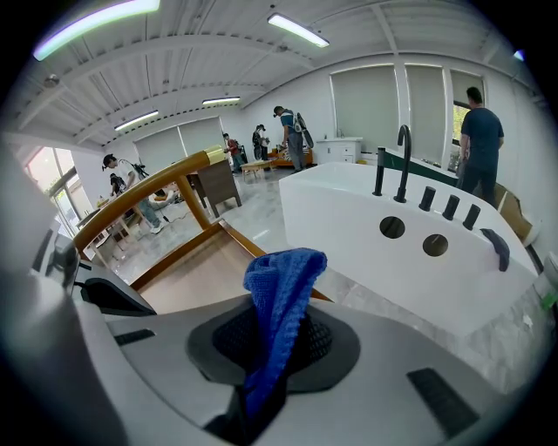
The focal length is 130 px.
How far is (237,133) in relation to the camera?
4.835m

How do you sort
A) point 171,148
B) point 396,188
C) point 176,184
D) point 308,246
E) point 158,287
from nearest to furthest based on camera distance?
point 158,287, point 176,184, point 396,188, point 308,246, point 171,148

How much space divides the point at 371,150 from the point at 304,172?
2.976m

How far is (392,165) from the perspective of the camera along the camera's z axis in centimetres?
141.6

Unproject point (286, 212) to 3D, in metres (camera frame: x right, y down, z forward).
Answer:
(0.081, -0.131, 0.971)

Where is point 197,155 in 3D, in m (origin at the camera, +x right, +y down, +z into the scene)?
(-0.129, -0.125, 0.184)

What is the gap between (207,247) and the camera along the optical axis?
8.15 inches

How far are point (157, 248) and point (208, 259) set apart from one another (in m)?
2.139

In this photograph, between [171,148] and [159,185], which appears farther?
[171,148]

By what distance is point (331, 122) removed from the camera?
2640 millimetres

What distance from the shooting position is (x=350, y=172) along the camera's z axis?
88.2 cm

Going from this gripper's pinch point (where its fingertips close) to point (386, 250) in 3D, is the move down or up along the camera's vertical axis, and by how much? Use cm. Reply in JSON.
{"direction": "down", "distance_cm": 3.9}

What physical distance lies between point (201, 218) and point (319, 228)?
2.285 ft

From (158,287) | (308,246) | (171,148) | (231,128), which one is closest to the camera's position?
(158,287)

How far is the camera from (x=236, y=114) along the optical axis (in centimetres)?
422.6

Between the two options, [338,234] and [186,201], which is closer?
[186,201]

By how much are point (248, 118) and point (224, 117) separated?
3.082 ft

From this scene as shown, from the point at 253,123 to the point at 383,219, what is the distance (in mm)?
5763

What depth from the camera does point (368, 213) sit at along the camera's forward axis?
1.683ft

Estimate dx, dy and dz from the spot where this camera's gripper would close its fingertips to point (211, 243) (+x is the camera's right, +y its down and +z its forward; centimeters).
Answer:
(-10.3, -3.1, 10.9)

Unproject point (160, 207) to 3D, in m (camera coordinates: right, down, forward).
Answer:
(-3.535, -0.713, 3.318)

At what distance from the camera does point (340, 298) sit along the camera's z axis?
708 millimetres

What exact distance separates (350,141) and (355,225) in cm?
277.5

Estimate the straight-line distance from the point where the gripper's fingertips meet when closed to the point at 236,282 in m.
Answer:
0.053

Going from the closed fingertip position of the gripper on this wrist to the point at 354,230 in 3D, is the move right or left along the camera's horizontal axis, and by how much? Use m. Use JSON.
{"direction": "right", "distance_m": 0.403}

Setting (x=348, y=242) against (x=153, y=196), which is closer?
(x=348, y=242)

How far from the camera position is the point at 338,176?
0.944 meters
